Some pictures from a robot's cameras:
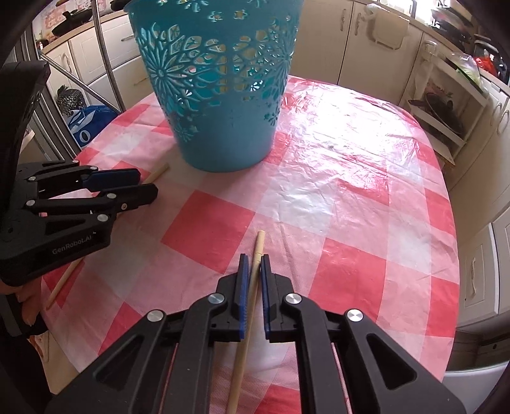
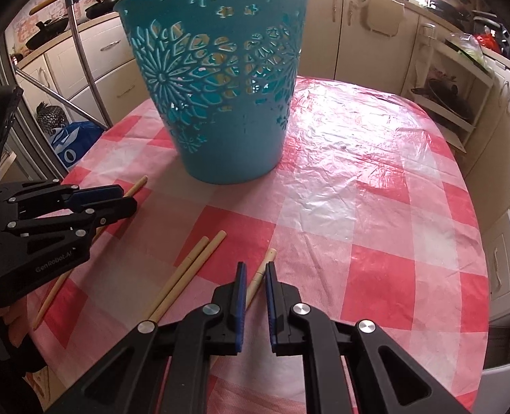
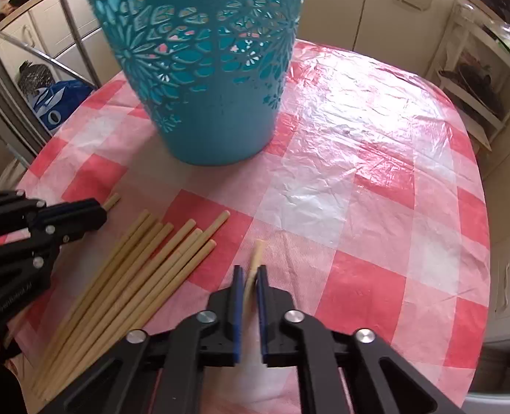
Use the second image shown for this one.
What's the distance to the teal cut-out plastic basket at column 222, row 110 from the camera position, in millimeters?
114
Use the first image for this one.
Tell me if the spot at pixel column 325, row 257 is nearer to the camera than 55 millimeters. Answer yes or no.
no
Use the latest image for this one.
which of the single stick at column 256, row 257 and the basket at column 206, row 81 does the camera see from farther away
single stick
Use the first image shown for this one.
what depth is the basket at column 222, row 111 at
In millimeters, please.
117
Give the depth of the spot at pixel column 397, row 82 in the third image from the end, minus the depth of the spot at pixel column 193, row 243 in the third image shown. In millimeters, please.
506
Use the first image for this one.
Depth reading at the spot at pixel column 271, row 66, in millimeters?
100
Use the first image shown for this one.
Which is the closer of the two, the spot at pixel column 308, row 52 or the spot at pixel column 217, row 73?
spot at pixel column 217, row 73
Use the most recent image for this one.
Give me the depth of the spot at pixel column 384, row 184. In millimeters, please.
159
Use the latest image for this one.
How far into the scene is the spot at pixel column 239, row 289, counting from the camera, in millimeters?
98
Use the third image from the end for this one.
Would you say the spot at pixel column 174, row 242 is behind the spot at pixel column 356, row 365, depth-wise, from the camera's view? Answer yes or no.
yes
